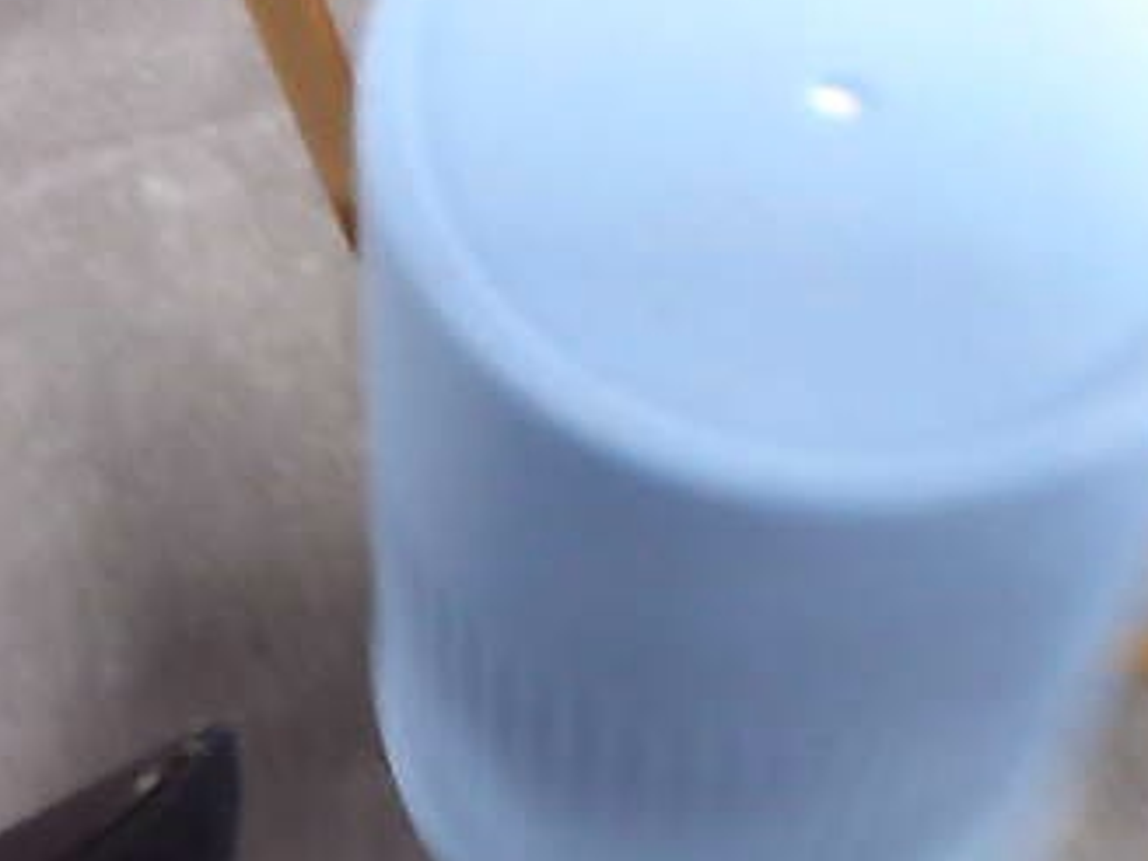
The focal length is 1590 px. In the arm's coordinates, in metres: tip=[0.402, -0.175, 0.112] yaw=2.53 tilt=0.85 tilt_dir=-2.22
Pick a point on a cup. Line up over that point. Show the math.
Cup: pixel (817, 362)
Going straight down, the gripper lands at: (774, 771)
Error right in the picture ≈ 0.002 m
Error up in the picture ≈ 0.010 m
Picture right, in the arm's axes = (cos(yaw), sin(yaw)) = (cos(2.53), sin(2.53)) = (-0.819, 0.574)
Picture up, in the arm's axes = (-sin(yaw), cos(yaw)) = (-0.574, -0.819)
Move = error right * picture right + error up * picture up = 0.002 * (-0.819, 0.574) + 0.010 * (-0.574, -0.819) = (-0.007, -0.007) m
Goal = tip + move = (0.402, -0.175) + (-0.007, -0.007) = (0.395, -0.182) m
Distance to move = sqrt((-0.007)^2 + (-0.007)^2) = 0.010 m
Lined up before moving (within 0.02 m)? 0.010 < 0.02, so yes
